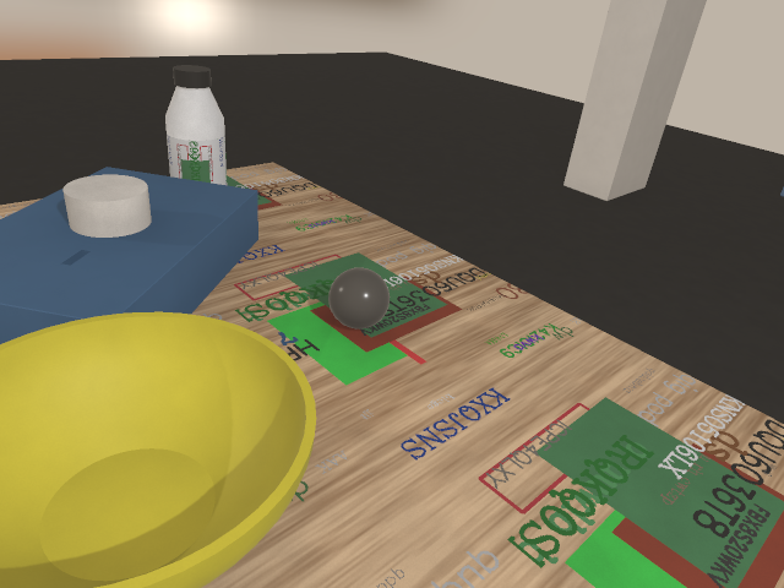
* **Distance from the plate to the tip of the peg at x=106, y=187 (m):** 0.026 m
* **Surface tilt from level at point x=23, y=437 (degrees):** 45°
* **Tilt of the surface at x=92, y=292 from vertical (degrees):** 90°
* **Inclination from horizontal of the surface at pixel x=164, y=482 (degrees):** 0°
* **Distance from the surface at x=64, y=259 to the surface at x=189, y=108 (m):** 0.183 m
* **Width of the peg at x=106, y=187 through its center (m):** 0.053 m
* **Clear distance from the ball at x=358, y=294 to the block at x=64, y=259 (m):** 0.092 m
